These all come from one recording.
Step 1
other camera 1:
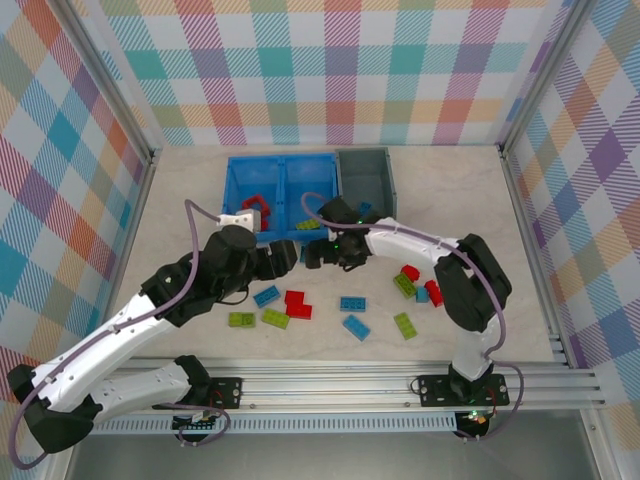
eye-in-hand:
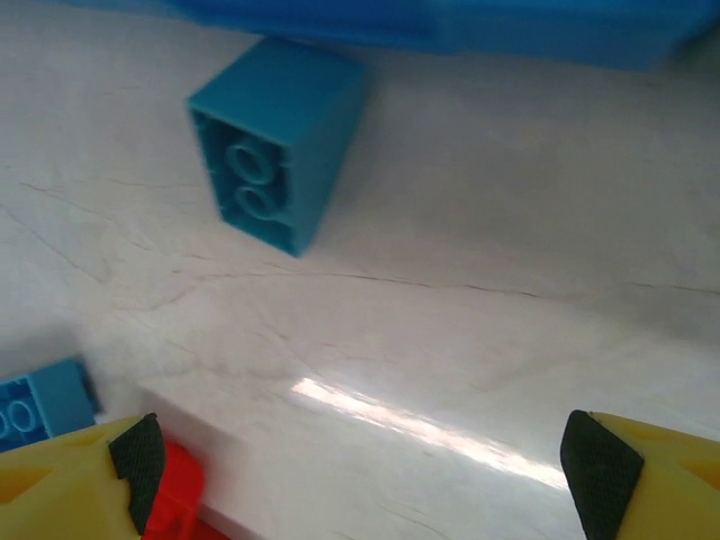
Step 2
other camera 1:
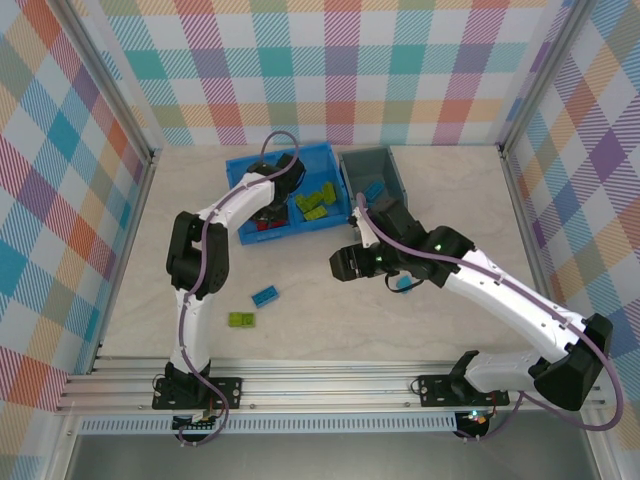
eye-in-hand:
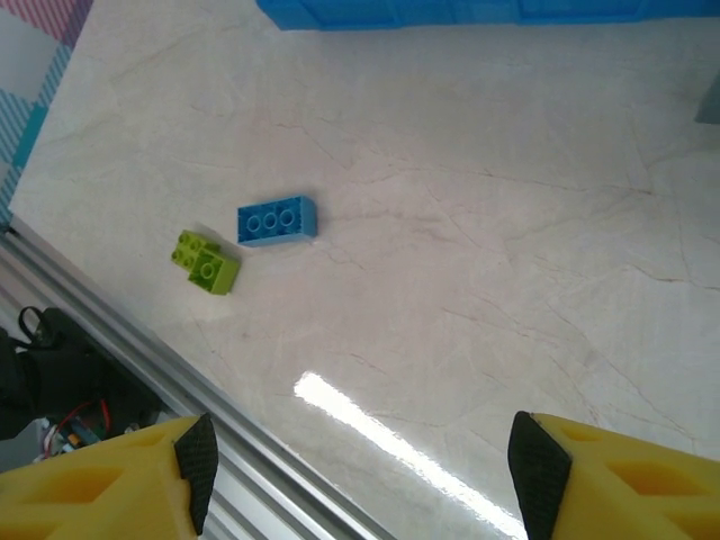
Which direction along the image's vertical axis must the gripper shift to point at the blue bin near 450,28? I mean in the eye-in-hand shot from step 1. Up.
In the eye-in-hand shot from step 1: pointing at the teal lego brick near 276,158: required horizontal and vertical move Left by 0.9 inches, up by 1.9 inches.
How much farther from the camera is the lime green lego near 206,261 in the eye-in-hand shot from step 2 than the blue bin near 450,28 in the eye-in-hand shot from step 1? 11.6 inches.
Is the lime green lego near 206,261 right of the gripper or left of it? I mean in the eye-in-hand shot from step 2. Left.
